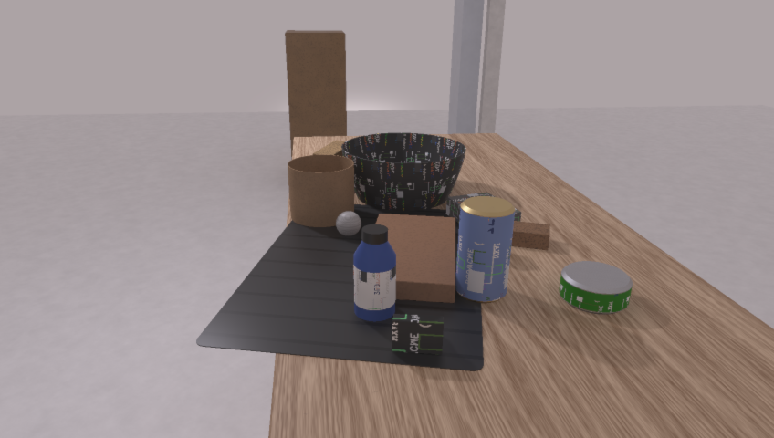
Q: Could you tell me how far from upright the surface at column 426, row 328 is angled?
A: about 0°
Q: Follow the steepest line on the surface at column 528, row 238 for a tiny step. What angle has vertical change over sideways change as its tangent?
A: about 90°
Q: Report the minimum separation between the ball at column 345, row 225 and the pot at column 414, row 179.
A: about 10 centimeters
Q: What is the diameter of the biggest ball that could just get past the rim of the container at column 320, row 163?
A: about 11 centimeters
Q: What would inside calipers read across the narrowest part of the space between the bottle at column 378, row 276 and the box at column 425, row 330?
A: about 5 centimeters
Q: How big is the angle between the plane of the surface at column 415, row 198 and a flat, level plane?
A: about 70°
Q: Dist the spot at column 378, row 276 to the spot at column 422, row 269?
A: about 11 centimeters
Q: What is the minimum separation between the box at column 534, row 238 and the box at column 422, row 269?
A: about 8 centimeters
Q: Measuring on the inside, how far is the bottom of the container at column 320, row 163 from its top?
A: about 9 centimeters
